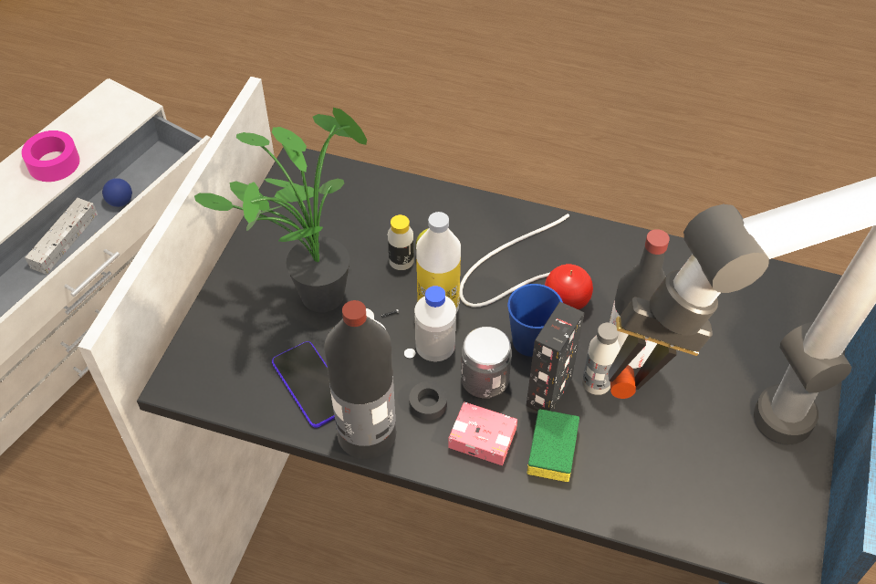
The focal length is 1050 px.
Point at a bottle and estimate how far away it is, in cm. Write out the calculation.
Pixel: (439, 259)
Edges: (417, 262), (460, 262)
Span in the image = 460 - 417 = 43 px
True span ~ 6.5 cm
Distance from the camera = focal length * true span / span in the image = 1050 * 6.5 / 43 = 158.7 cm
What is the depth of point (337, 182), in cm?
157.5
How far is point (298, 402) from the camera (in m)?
1.592
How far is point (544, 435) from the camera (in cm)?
153.1
